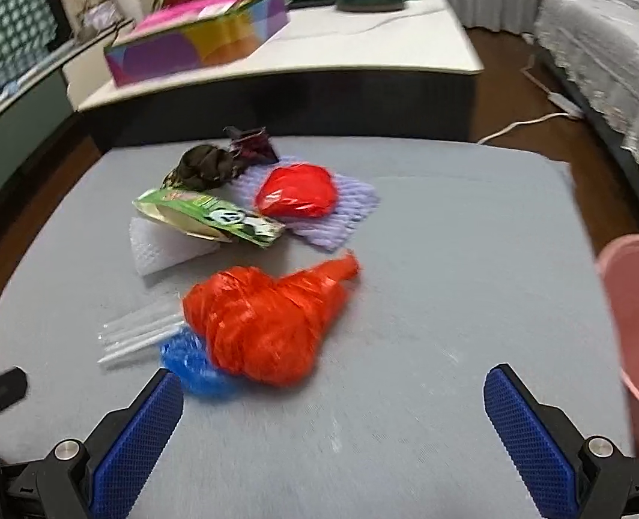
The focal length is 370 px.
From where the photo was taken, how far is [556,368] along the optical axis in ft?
0.734

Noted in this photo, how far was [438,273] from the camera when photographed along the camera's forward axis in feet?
0.967

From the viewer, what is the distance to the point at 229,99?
425mm

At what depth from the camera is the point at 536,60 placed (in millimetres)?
1323

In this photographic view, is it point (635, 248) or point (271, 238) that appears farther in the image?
point (635, 248)

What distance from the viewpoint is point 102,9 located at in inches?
50.15

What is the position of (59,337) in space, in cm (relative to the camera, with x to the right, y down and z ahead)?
(-26.9, 7.7, 30.4)

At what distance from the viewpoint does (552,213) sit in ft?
1.049

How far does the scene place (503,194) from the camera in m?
0.345

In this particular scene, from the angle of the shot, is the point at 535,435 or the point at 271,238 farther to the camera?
the point at 271,238

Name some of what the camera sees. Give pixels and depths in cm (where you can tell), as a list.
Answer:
- white low table (394, 51): 39.0 cm
- small red bag (298, 192): 33.0 cm
- green snack packet (208, 216): 27.8 cm
- colourful box (202, 36): 39.6 cm
- TV cabinet (21, 133)
- grey cushioned table (424, 297): 28.2 cm

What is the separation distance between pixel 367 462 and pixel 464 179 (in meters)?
0.293

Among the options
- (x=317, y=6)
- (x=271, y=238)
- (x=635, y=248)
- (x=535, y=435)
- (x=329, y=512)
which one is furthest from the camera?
(x=317, y=6)

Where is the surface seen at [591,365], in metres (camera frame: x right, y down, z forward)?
(0.209, 0.080, 0.218)

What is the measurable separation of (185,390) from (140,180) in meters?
0.314

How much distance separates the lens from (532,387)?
0.219 meters

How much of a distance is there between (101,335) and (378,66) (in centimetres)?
39.5

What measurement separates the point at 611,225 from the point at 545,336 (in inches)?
27.25
